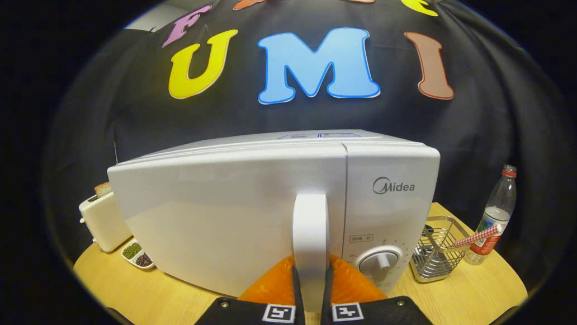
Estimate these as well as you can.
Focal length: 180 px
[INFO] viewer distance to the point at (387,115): 43.3 centimetres
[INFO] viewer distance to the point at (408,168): 9.4 centimetres
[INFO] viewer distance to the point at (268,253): 12.7 centimetres
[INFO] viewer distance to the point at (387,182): 9.8 centimetres
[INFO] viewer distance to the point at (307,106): 49.1 centimetres
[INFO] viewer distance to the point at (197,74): 52.3 centimetres
